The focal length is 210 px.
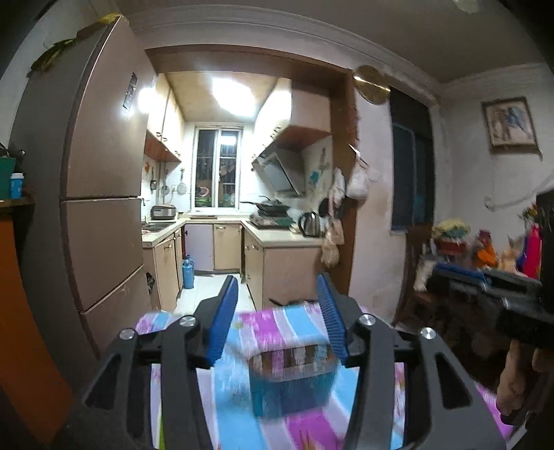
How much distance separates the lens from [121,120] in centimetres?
59.2

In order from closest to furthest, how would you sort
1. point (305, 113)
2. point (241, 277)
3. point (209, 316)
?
point (209, 316), point (305, 113), point (241, 277)

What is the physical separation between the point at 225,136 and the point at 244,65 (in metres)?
2.143

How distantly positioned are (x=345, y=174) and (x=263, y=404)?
1.413 m

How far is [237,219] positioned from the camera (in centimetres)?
289.1

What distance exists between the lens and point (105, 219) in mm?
585

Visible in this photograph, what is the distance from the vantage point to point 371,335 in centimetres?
6.7

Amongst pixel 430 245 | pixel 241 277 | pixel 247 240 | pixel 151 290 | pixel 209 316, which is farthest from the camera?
pixel 241 277

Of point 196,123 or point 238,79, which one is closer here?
point 238,79

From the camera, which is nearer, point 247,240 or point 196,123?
point 247,240

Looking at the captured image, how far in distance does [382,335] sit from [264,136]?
246.8 cm

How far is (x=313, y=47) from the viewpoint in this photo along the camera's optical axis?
1119mm

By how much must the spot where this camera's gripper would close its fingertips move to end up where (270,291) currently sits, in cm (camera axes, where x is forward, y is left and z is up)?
(146.2, 5.9, -44.4)

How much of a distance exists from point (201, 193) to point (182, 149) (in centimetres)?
77.7

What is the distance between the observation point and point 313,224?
5.700 ft

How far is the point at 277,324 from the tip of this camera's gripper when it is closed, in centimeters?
54.0

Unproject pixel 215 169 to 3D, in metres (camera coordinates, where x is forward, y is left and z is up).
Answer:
(3.225, 1.007, 0.957)

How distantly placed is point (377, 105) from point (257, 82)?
124.9 centimetres

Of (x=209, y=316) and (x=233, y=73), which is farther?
(x=233, y=73)

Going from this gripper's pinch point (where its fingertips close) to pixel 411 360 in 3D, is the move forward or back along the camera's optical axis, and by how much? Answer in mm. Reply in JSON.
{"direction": "back", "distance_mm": 71}

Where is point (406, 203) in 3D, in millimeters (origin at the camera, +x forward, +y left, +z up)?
(1616, -1131, 226)

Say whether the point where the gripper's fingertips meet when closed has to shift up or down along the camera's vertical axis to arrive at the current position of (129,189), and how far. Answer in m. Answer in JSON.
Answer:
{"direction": "up", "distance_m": 0.216}

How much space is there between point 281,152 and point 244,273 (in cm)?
162.8

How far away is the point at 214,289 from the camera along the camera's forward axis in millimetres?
2420

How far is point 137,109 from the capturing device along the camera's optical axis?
27.59 inches

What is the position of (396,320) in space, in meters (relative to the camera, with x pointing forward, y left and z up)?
(1.605, -1.093, -0.833)

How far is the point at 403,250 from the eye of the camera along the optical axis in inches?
62.16
